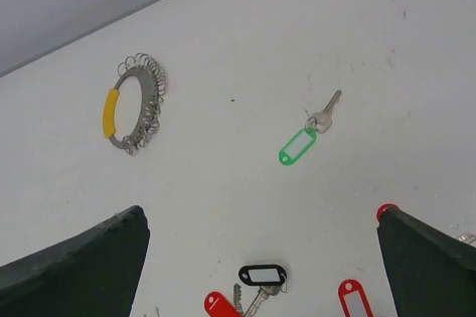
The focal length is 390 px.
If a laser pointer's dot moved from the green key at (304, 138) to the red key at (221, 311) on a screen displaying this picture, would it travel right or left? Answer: Left.
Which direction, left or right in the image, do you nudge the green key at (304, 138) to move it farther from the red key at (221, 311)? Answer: Right.
